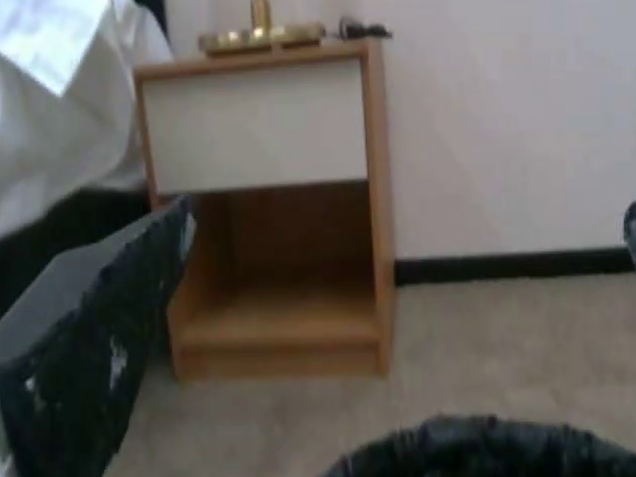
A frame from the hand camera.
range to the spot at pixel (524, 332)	90.7 cm
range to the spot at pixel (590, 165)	100.1 cm
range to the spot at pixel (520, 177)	103.9 cm
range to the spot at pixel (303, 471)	70.7 cm
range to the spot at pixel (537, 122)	100.6 cm
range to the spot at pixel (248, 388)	89.3 cm
